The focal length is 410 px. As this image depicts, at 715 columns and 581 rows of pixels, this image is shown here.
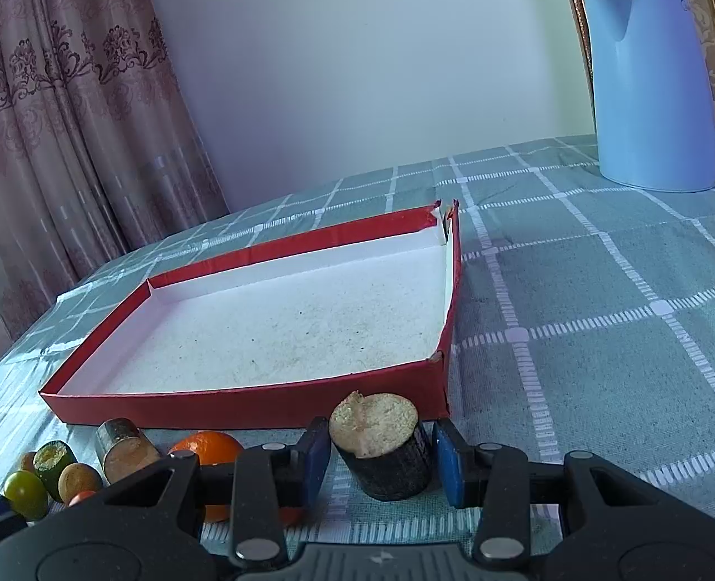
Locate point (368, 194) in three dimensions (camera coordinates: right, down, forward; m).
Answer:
(0.013, -0.131, 0.556)

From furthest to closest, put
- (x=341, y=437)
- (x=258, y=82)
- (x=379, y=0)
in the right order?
(x=258, y=82), (x=379, y=0), (x=341, y=437)

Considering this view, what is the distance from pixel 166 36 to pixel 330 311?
4.703ft

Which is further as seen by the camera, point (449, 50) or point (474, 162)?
point (449, 50)

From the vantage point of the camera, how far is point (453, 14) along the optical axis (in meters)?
0.881

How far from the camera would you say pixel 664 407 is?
0.140 meters

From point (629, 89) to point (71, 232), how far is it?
1.181m

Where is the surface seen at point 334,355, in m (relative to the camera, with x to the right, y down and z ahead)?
(-0.014, 0.039, 0.253)

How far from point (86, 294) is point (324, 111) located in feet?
2.774

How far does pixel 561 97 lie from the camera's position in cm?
88.6

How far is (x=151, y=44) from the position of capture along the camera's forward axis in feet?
3.813

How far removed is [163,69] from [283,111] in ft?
1.689

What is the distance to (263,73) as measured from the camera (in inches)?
45.29

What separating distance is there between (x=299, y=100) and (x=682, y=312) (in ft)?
3.926

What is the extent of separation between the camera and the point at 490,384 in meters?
0.191

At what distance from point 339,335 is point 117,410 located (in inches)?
6.19

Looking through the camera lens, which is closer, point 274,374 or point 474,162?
point 274,374

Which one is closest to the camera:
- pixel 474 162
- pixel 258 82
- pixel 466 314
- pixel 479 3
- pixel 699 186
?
pixel 466 314

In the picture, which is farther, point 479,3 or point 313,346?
point 479,3

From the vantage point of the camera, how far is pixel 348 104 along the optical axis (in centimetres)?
112.2

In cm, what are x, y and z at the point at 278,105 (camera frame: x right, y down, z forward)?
(-25.2, -58.2, 119.7)

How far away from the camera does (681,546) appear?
0.041 metres

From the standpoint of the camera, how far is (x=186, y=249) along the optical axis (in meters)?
0.593
